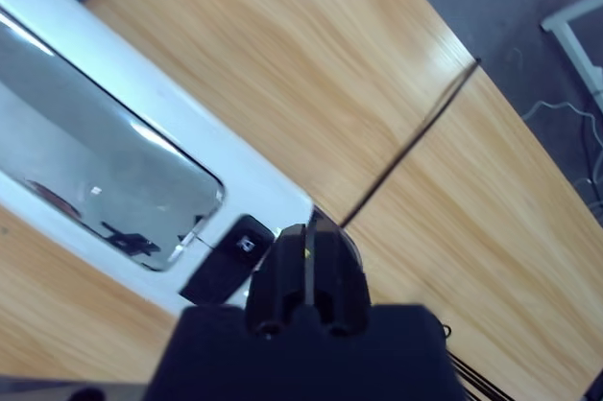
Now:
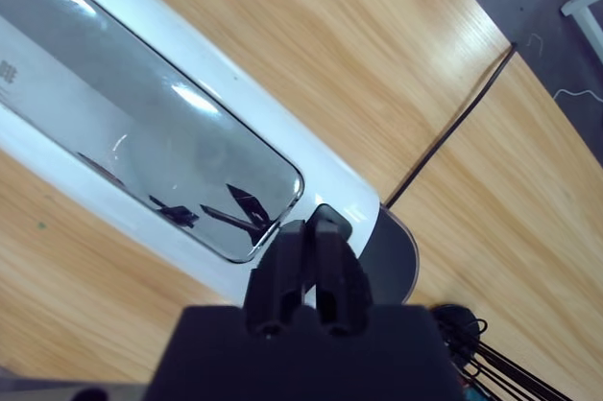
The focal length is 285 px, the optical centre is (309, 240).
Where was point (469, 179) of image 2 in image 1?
[433, 189]
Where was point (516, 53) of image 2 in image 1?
[479, 68]
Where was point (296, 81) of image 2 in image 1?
[263, 91]
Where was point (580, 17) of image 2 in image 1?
[559, 32]
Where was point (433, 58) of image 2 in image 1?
[398, 72]
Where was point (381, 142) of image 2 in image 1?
[347, 152]
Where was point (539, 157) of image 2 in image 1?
[502, 169]
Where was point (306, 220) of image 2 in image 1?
[231, 230]
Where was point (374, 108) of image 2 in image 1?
[341, 120]
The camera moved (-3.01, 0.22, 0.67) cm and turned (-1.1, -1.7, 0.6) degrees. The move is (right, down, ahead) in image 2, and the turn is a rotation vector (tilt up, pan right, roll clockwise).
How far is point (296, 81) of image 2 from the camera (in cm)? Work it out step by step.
Match in image 1: (263, 91)
Lens distortion: small
Without the rotation = (263, 91) rotated by (1.1, 1.7, -0.6) degrees = (270, 85)
Shift in x = 270 - 296 = -26 px
Pixels from centre = 270 - 309 = -39 px
Depth = (focal length × move right - pixels from centre × move ahead) / shift = (285 × (-3.01) - (-39) × 0.67) / (-26) = (-857.85 - (-26.13)) / (-26) = -831.72 / (-26) = 32.0 cm
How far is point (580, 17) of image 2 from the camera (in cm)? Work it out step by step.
Match in image 1: (559, 32)
Lens distortion: too large to triangulate
Depth by eye ≈ 112.7 cm
